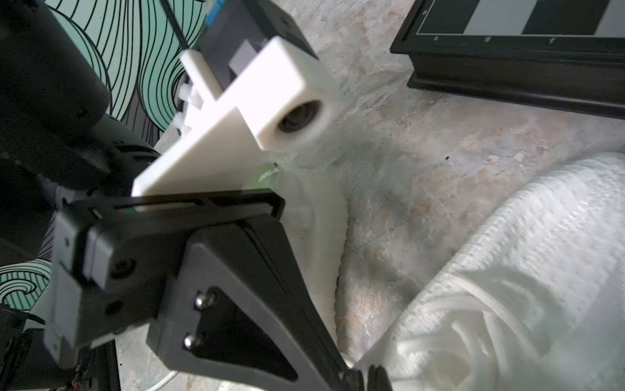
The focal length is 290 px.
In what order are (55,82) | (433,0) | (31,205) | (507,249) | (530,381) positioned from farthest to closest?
(433,0), (31,205), (55,82), (507,249), (530,381)

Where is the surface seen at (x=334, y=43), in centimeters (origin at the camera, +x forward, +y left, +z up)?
(35.6, -3.0, 16.6)

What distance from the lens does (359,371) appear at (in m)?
0.09

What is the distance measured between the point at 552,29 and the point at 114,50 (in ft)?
2.10

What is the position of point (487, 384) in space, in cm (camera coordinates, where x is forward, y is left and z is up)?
(9.8, -6.7, -6.8)

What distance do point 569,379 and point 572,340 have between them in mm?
14

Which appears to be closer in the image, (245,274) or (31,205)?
(245,274)

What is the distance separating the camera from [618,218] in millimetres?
103

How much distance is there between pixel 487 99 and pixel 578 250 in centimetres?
12.6

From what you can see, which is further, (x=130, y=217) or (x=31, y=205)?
(x=31, y=205)

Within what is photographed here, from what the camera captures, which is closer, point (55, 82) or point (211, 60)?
point (211, 60)

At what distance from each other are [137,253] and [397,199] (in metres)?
0.16

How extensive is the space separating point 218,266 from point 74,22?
1.959 ft

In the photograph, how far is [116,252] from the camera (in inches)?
4.31

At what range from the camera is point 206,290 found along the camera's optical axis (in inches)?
4.99

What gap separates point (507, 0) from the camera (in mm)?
169

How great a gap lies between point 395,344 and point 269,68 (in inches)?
4.34

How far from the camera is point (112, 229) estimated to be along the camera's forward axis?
11.2 centimetres

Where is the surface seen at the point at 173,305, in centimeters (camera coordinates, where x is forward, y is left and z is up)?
(13.5, 5.9, -4.5)

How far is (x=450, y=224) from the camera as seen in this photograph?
0.18 meters

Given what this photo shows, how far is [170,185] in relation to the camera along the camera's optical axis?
13.8cm

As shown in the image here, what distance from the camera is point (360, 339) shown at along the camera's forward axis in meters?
0.19

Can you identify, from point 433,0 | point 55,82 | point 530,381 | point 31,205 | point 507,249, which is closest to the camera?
point 530,381
